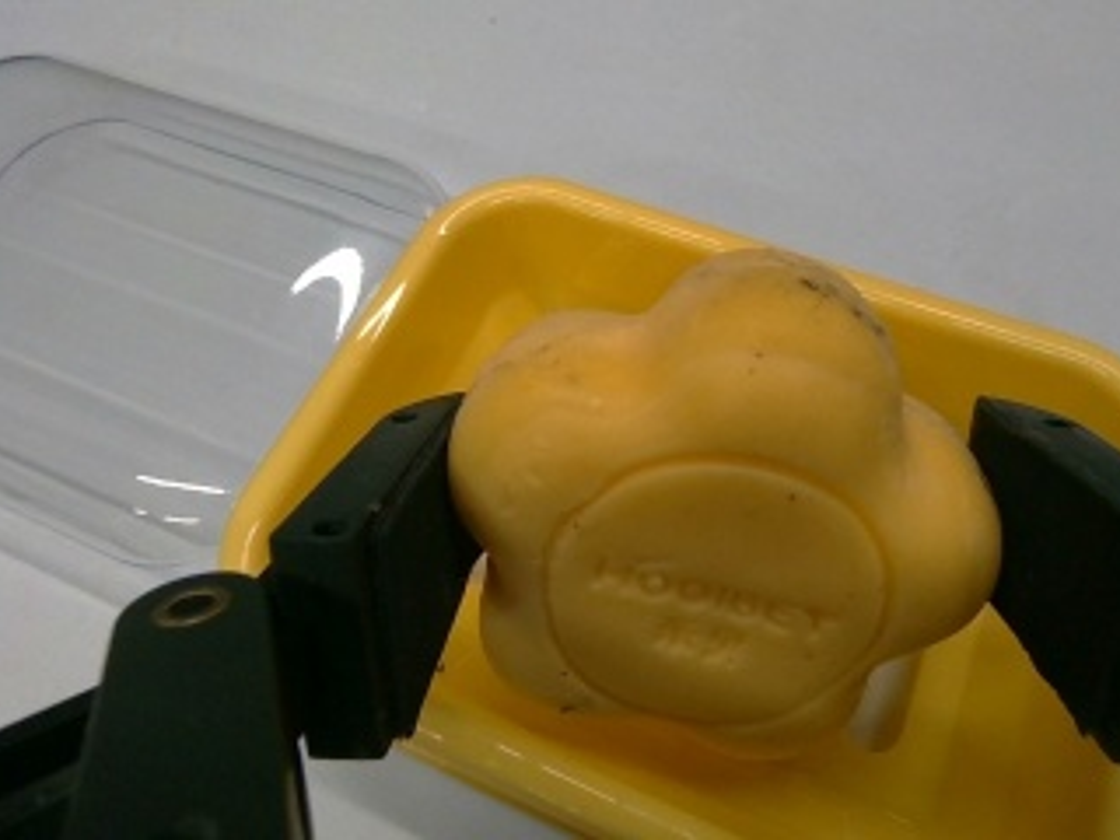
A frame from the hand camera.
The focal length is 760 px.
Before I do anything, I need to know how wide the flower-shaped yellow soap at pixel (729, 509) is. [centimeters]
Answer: About 5.2 cm.
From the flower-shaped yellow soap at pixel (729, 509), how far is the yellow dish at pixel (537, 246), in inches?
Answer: About 3.4 in.
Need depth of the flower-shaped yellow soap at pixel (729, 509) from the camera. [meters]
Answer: About 0.070 m.
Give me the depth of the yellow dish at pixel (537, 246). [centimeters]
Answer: About 14.1 cm.
